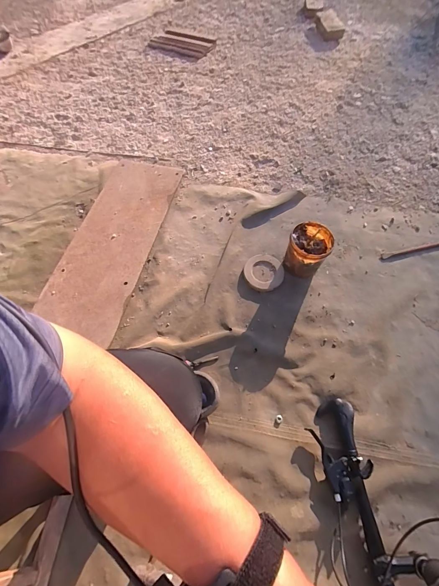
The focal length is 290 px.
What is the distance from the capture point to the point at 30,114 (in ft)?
4.298

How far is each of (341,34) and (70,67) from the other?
4.924 feet

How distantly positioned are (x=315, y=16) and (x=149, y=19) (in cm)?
94.3

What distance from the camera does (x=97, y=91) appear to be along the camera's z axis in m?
1.398

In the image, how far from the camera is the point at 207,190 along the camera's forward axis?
42.52 inches

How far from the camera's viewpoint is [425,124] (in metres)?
1.274

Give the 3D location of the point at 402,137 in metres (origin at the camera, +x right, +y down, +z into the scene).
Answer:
(0.780, -0.663, 1.238)

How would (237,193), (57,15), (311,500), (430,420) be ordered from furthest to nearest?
(57,15), (237,193), (430,420), (311,500)

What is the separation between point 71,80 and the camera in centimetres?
143.6

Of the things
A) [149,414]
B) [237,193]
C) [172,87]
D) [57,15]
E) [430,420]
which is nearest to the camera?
[149,414]

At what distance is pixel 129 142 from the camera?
1.230 meters

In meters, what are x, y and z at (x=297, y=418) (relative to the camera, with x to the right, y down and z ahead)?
(0.192, 0.306, 0.711)

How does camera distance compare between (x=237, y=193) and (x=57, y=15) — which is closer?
(x=237, y=193)

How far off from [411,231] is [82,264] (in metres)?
1.084

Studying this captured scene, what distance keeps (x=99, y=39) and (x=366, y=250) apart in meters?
1.879

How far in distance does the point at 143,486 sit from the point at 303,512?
591 millimetres

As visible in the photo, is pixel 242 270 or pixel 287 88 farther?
pixel 287 88

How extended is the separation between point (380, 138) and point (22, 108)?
1.595 meters

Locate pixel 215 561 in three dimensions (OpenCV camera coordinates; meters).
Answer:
(-0.003, 0.166, 0.180)

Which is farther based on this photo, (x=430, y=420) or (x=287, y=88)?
(x=287, y=88)

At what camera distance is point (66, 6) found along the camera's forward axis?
181.8cm

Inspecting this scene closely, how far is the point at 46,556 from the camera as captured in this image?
0.554 m

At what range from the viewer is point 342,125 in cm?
127.1
